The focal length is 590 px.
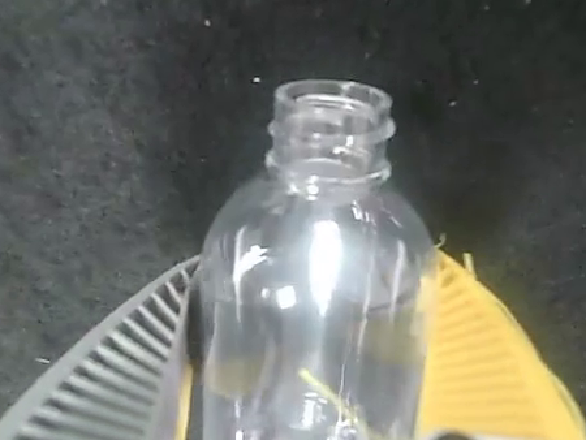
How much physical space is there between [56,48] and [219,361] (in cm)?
6.5

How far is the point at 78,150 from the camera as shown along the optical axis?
118mm

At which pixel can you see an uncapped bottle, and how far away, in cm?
(319,340), 10.1 cm

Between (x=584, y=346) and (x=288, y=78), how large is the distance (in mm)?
89

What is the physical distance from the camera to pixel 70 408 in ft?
0.285

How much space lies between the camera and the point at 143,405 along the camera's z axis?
90 millimetres

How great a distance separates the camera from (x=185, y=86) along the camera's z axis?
0.364 feet

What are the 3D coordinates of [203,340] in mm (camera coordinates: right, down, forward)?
(-16, 22, 109)

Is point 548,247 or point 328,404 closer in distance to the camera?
point 328,404

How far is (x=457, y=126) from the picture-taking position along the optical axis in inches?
4.43

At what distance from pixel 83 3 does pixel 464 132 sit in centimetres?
7.4

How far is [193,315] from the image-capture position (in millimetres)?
110

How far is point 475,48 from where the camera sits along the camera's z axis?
0.106 m

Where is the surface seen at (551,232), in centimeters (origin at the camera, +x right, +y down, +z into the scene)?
(5.3, 0.2, 12.2)

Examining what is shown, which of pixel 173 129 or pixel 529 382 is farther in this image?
pixel 173 129

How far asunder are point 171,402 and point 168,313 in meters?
0.018

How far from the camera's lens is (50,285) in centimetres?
13.3
